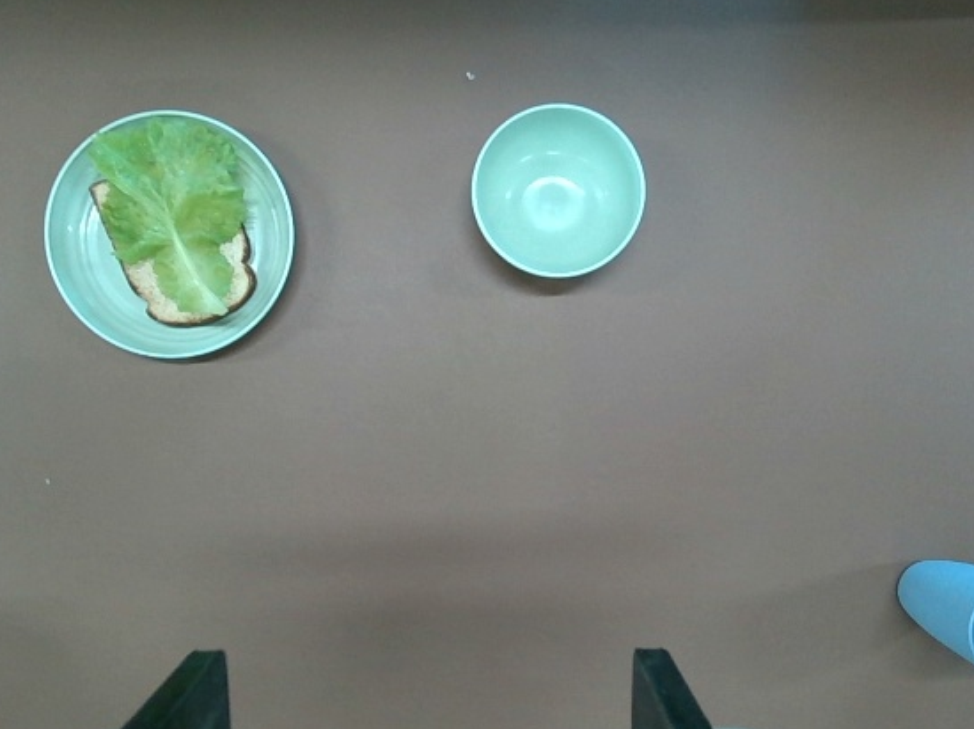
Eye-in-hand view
| the green bowl @ (x=559, y=188) measured width | 13.5 cm |
